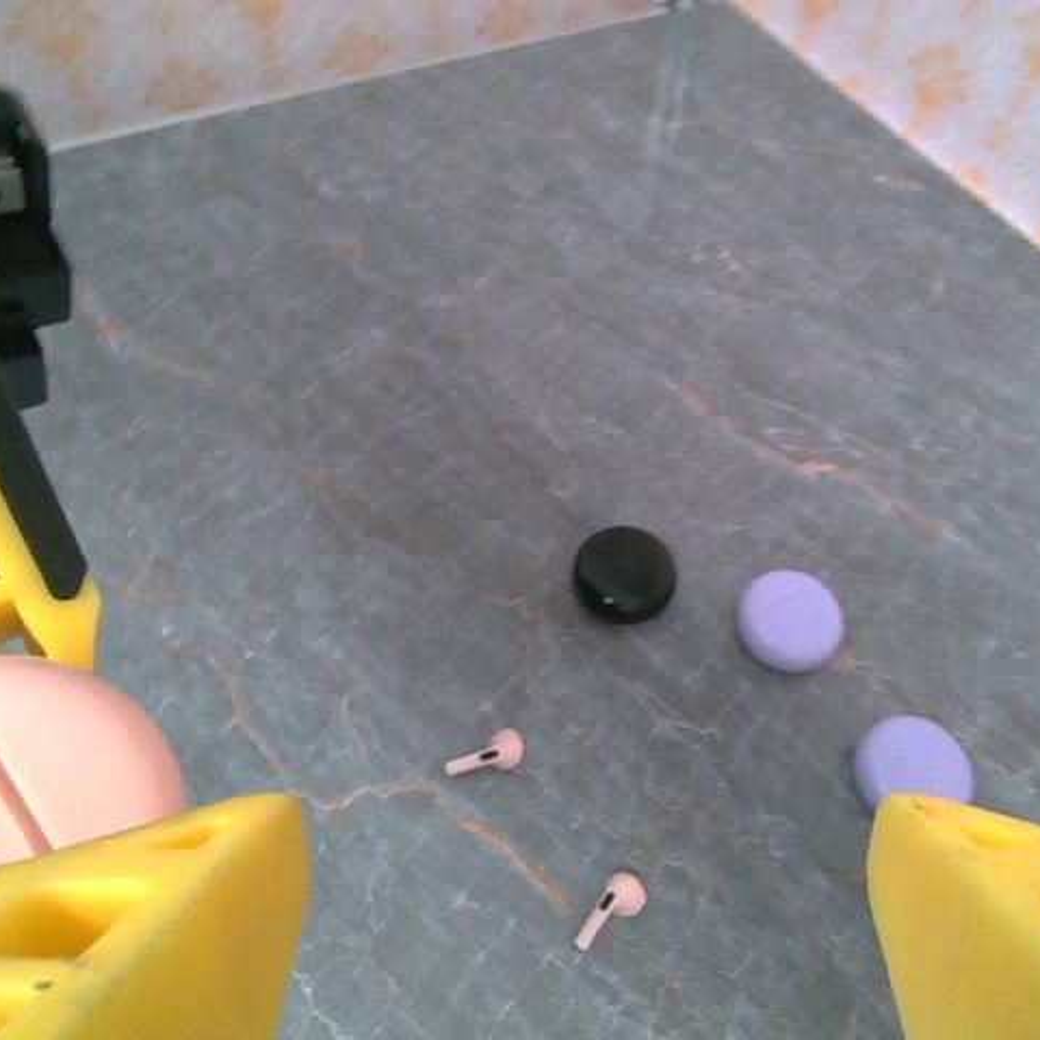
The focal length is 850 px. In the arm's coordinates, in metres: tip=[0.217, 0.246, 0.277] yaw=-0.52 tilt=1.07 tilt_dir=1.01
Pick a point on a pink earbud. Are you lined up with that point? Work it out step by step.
Pink earbud: at (625, 898)
Where the gripper would land if lowered vertically: (528, 1022)
Gap right in the picture ≈ 0.035 m
Gap up in the picture ≈ 0.042 m
Picture right, in the arm's axes = (cos(yaw), sin(yaw)) = (cos(-0.52), sin(-0.52)) = (0.868, -0.497)
Picture up, in the arm's axes = (-sin(yaw), cos(yaw)) = (0.497, 0.868)
Move = gap right · picture right + gap up · picture up = 0.035 · (0.868, -0.497) + 0.042 · (0.497, 0.868) = (0.051, 0.019) m
Target = tip + move = (0.217, 0.246) + (0.051, 0.019) = (0.268, 0.265) m
Length of the move = √(0.051² + 0.019²) = 0.054 m
Lined up (within 0.02 m)? 0.054 ≥ 0.02, so no
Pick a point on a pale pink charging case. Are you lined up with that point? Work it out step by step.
Pale pink charging case: at (70, 763)
Where the gripper would land if lowered vertically: (528, 1022)
Gap right in the picture ≈ -0.065 m
Gap up in the picture ≈ 0.010 m
Picture right, in the arm's axes = (cos(yaw), sin(yaw)) = (cos(-0.52), sin(-0.52)) = (0.868, -0.497)
Picture up, in the arm's axes = (-sin(yaw), cos(yaw)) = (0.497, 0.868)
Move = gap right · picture right + gap up · picture up = -0.065 · (0.868, -0.497) + 0.010 · (0.497, 0.868) = (-0.051, 0.041) m
Target = tip + move = (0.217, 0.246) + (-0.051, 0.041) = (0.166, 0.287) m
Length of the move = √((-0.051)² + 0.041²) = 0.065 m
Lined up (within 0.02 m)? 0.065 ≥ 0.02, so no
